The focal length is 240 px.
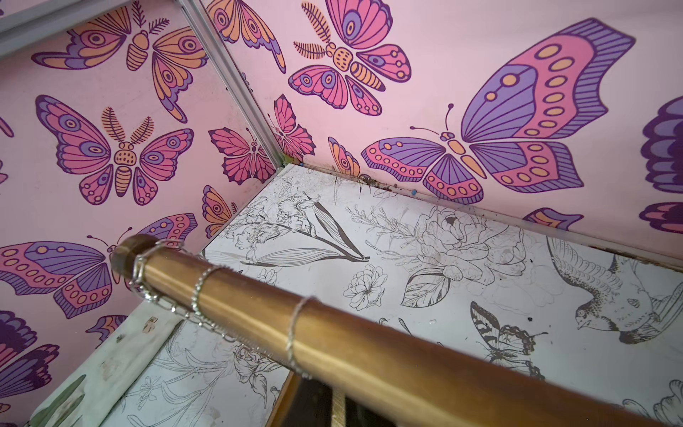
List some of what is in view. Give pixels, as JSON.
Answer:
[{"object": "chunky link chain", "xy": [147, 293]}, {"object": "necklace", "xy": [290, 347]}]

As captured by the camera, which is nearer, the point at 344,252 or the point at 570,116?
the point at 570,116

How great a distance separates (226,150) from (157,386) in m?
0.441

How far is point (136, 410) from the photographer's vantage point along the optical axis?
33.7 cm

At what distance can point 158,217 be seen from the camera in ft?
1.680

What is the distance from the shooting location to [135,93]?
0.437 meters

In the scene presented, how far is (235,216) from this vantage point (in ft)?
1.820

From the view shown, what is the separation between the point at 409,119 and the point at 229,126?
42.9cm

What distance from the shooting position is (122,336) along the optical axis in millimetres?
423

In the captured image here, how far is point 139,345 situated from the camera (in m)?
0.392

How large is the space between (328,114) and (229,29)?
0.244 meters

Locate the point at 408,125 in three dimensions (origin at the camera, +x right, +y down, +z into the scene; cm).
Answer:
(11.0, -11.7, 36.0)

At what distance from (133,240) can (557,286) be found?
1.244 ft

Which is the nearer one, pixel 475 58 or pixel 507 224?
pixel 475 58

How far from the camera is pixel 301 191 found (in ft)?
1.741

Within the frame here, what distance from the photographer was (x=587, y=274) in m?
0.260

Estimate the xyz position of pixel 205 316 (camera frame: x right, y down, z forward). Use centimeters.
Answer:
(-4.8, 3.7, 8.9)

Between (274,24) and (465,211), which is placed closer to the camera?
(465,211)
